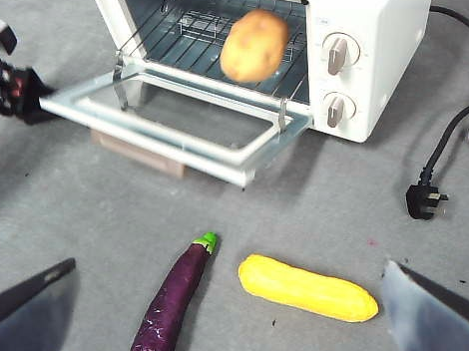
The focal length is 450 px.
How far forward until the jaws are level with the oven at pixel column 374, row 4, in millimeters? Approximately 291 mm.
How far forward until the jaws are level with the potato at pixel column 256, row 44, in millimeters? Approximately 380 mm.
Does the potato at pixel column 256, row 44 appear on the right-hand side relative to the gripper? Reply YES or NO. YES.
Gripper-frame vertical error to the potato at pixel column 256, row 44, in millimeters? It's 37 mm up in the gripper's frame.
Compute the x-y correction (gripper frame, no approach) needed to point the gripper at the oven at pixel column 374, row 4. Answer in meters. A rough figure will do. You'd move 0.12 m right and 0.08 m up.
